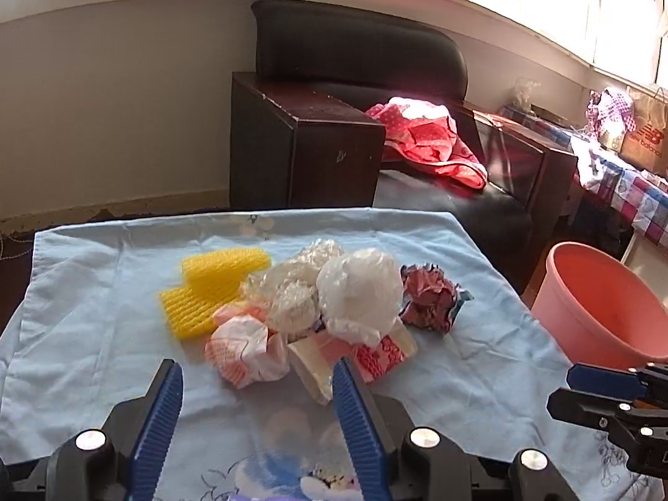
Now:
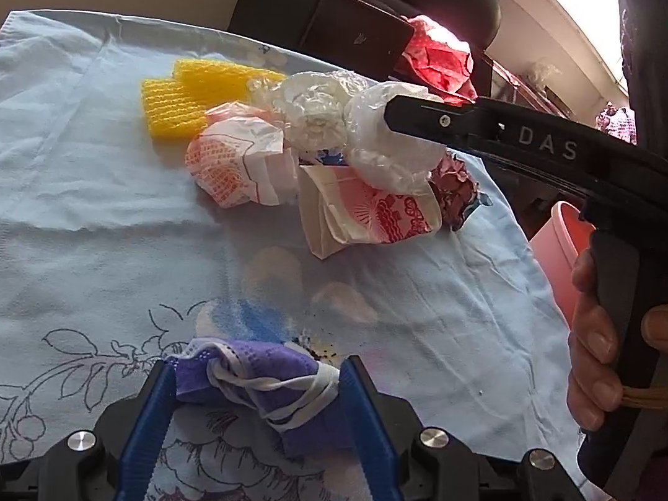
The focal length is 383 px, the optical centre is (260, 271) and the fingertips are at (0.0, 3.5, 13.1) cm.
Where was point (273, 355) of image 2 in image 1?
out of view
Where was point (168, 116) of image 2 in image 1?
[186, 321]
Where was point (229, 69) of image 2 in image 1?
[223, 262]
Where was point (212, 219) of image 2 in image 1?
[235, 399]
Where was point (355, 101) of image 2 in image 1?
[321, 279]
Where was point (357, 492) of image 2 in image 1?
out of view
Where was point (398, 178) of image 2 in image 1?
[366, 336]
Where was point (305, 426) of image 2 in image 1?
out of view
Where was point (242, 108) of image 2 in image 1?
[238, 306]
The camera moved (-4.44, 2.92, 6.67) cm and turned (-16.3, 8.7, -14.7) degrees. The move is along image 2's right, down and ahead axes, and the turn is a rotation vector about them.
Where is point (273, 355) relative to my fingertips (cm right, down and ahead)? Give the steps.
Match in image 1: out of view, so can't triangulate
Depth by eye ≈ 12.8 cm
Right of the camera = (x − centre x) × depth / focal length = (273 − 260) × 12.8 / 383 = 0.4 cm
Down from the camera = (y − centre y) × depth / focal length = (355 − 271) × 12.8 / 383 = 2.8 cm
From the fingertips = (right, down, depth) − fingertips = (0.4, 2.8, 12.8) − (0.0, 3.5, 13.1) = (0.4, -0.7, -0.3) cm
Would the fingertips close on that exact spot? yes
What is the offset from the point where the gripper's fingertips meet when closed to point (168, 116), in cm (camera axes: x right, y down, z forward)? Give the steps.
Match in image 1: (186, 321)
Lens distortion: too large to triangulate
Depth by eye ≈ 21.6 cm
Right of the camera ≈ -5.6 cm
Down from the camera ≈ -9.5 cm
From the fingertips = (right, down, depth) − fingertips = (-5.6, -9.5, 21.6) − (0.0, 3.5, 13.1) = (-5.6, -13.0, 8.5) cm
Would the fingertips close on that exact spot? no
